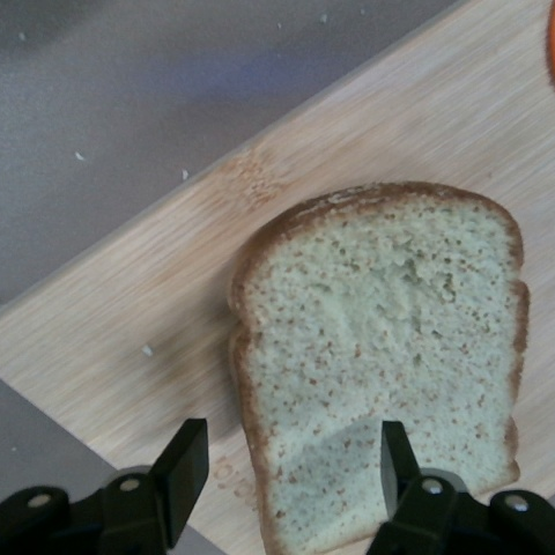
In this image, the pale wooden board at column 162, row 300 sits on the gripper's left.
In the wrist view, the vertical jog that puts the tool tip in line with the pale wooden board at column 162, row 300 is 55 millimetres up.
